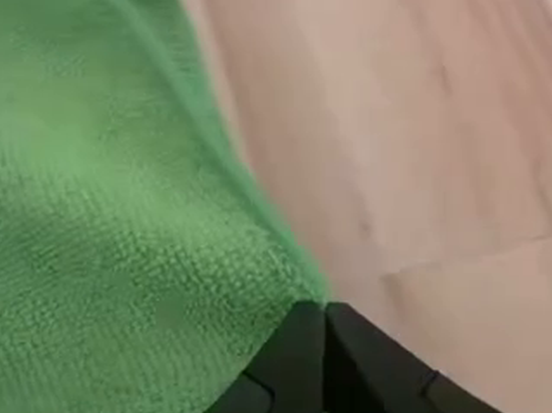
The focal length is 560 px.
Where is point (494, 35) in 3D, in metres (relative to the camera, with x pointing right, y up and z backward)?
(0.060, 0.047, -0.155)

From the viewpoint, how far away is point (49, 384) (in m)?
0.113

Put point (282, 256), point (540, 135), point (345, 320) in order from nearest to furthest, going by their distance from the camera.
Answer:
point (345, 320)
point (282, 256)
point (540, 135)

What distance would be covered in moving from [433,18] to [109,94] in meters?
0.089

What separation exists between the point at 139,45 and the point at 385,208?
72 millimetres

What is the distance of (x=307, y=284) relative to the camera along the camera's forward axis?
119mm

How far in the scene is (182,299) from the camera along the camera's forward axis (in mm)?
117

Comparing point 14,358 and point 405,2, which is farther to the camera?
point 405,2

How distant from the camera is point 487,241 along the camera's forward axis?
0.442ft

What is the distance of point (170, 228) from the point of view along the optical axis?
0.121 m

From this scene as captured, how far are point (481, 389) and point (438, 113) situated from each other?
0.226ft

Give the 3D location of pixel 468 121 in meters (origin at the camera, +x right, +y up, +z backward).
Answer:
(0.049, 0.022, -0.145)

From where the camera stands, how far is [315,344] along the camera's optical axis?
0.277 ft

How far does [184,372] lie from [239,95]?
0.070 m

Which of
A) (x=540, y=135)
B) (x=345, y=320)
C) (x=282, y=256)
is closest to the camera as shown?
(x=345, y=320)

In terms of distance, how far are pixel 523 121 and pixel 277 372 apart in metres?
0.106

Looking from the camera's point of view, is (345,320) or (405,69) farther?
(405,69)

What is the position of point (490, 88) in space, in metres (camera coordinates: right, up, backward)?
(0.057, 0.031, -0.149)

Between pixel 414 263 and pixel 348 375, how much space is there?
0.053 metres

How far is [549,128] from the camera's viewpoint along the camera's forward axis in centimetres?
14.6

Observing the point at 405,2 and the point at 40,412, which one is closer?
the point at 40,412

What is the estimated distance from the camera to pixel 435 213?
13.6 cm

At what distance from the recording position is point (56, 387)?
0.369ft
